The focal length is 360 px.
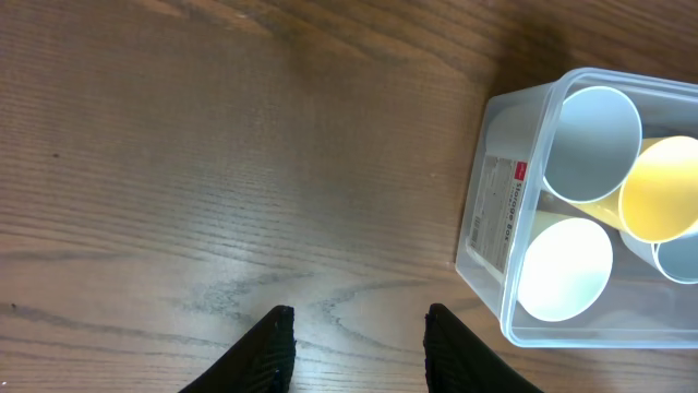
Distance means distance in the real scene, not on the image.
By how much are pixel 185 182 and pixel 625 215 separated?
328 millimetres

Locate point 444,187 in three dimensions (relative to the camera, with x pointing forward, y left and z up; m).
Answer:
(0.312, -0.081, 0.009)

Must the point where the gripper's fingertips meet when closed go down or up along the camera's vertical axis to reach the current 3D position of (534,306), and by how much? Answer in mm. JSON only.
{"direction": "down", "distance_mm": 42}

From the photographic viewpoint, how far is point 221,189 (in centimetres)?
27.6

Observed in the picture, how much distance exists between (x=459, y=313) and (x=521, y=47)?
247 mm

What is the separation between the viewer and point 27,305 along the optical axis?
0.266 m

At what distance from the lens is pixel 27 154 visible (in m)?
0.245

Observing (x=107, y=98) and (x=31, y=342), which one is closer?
(x=107, y=98)

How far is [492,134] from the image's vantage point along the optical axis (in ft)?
0.933

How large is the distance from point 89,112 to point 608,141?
14.46 inches

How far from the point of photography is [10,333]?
26.8 centimetres

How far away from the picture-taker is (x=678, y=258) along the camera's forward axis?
1.038 feet

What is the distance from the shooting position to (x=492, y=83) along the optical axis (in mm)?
300

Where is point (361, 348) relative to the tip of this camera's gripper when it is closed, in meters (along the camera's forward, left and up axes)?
(0.235, -0.010, -0.108)

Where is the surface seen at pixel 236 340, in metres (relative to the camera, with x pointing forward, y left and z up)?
(0.304, 0.100, -0.123)

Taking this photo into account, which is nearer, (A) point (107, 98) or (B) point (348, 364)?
(A) point (107, 98)

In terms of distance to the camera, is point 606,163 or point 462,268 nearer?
point 606,163

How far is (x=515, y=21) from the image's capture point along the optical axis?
292 mm

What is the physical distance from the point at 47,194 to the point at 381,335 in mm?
291

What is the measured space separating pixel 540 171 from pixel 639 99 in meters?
0.095

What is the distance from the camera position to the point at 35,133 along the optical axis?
244 mm

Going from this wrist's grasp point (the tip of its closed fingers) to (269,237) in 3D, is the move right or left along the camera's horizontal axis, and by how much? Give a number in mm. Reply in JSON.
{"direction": "left", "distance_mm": 67}

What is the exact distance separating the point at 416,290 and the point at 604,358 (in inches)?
9.92

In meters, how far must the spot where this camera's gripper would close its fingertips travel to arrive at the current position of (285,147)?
0.204

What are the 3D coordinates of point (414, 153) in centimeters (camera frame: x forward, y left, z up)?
(30.0, -5.3, 3.7)
